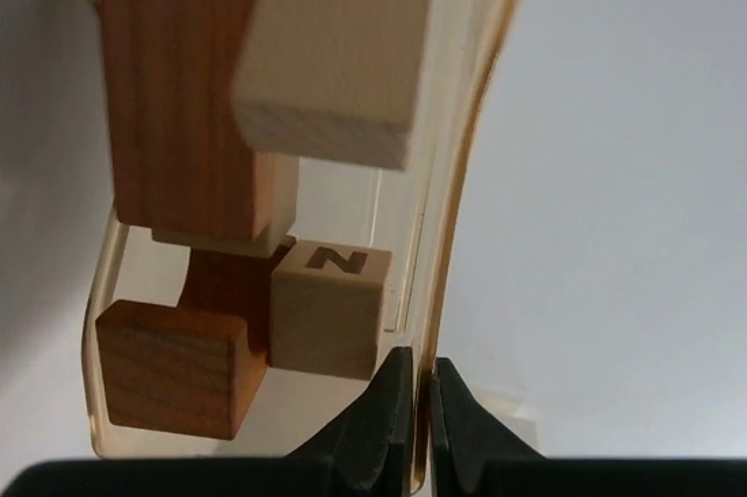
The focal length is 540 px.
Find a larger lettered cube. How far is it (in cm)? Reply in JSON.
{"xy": [328, 287], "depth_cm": 12.9}
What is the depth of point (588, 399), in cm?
98.9
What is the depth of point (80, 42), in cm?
11.8
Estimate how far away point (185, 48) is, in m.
0.09
